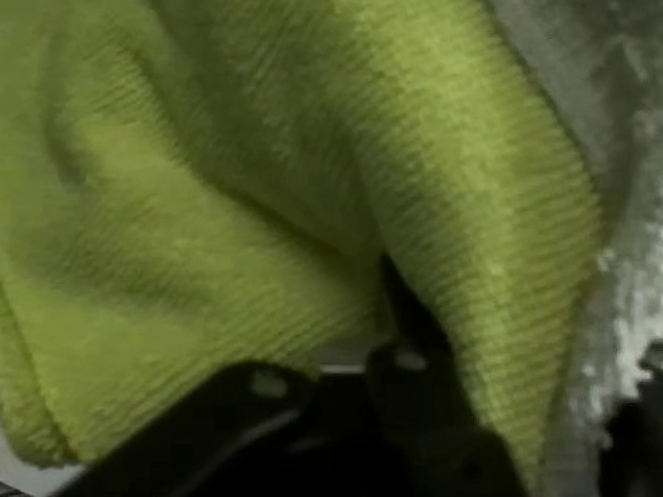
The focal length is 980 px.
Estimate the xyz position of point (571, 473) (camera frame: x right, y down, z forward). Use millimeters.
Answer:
(29, 28, 124)

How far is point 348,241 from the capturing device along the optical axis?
13.8 cm

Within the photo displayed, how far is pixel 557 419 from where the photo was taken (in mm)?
125

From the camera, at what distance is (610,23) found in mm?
120

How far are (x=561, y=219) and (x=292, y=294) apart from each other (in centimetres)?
3.9

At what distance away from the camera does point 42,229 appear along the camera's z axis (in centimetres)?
15.3

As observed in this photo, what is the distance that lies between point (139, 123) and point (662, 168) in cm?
7.5

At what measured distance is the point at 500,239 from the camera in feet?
0.40

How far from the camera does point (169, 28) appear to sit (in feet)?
0.47

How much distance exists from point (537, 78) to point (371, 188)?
0.084 ft

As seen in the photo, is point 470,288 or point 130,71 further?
point 130,71

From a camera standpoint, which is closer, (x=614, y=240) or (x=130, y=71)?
(x=614, y=240)

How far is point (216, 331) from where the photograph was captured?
13.9cm

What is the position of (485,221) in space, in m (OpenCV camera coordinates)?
(0.019, -0.003, 0.122)

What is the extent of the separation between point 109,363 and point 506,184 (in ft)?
0.21

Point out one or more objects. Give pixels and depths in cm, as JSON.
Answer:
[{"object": "yellow-green cloth", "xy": [247, 74], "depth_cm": 13.5}]

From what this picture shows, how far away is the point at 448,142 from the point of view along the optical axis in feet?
0.40
